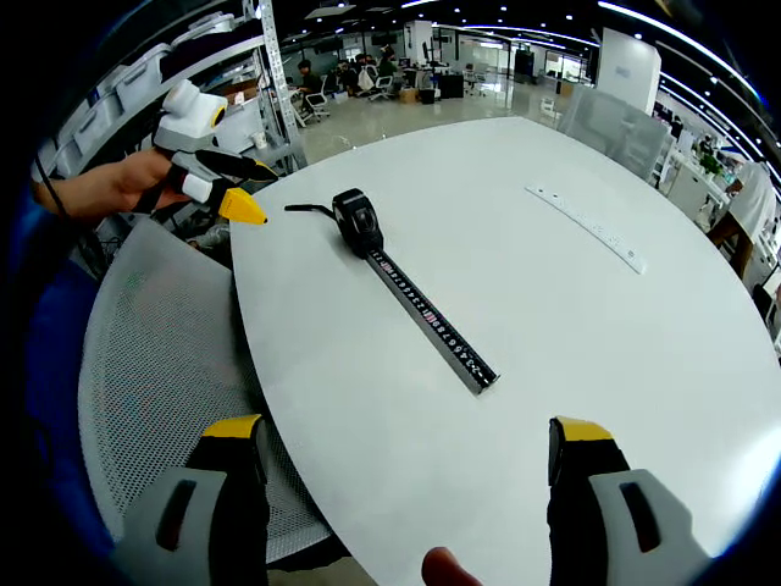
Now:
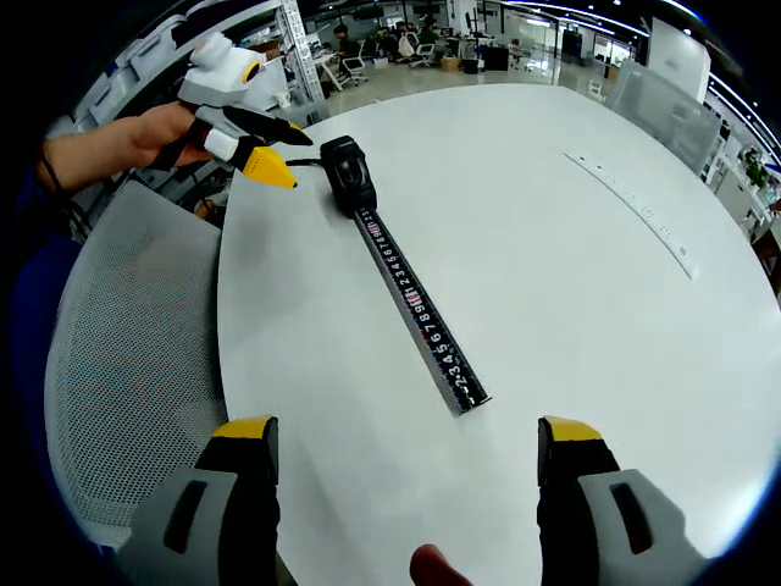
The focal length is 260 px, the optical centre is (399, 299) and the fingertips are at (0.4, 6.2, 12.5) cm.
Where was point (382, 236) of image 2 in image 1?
[395, 272]
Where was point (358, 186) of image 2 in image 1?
[370, 232]
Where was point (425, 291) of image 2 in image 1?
[437, 311]
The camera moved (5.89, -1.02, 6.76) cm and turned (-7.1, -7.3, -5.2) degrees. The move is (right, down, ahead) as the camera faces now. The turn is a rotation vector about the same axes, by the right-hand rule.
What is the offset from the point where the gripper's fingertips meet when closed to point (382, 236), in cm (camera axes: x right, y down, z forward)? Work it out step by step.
In image 1: (395, 272)
Lens distortion: small
Without the rotation = (395, 272) rotated by (7.1, 7.3, 5.2) degrees = (433, 240)
Shift in x = 433 - 382 = 51 px
Pixels from centre = 433 - 399 = 34 px
Depth = (focal length × move right - pixels from centre × move ahead) / shift = (260 × 5.89 - 34 × 6.76) / 51 = (1531.4 - 229.84) / 51 = 1301.56 / 51 = 25.5 cm
Right of the camera ≈ -1.7 cm
Down from the camera ≈ -6.4 cm
Offset = (right, down, depth) - fingertips = (-1.7, -6.4, 25.5) - (0.4, 6.2, 12.5) = (-2.1, -12.6, 13.0) cm
If I closed now, would that point be between the fingertips? no
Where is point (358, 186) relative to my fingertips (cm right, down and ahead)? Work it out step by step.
In image 1: (370, 232)
Lens distortion: small
Without the rotation = (370, 232) rotated by (7.1, 7.3, 5.2) degrees = (411, 196)
Shift in x = 411 - 358 = 53 px
Pixels from centre = 411 - 399 = 12 px
Depth = (focal length × move right - pixels from centre × move ahead) / shift = (260 × 5.89 - 12 × 6.76) / 53 = (1531.4 - 81.12) / 53 = 1450.28 / 53 = 27.4 cm
Right of the camera ≈ -4.7 cm
Down from the camera ≈ -13.0 cm
Offset = (right, down, depth) - fingertips = (-4.7, -13.0, 27.4) - (0.4, 6.2, 12.5) = (-5.1, -19.2, 14.9) cm
If I closed now, would that point be between the fingertips? no
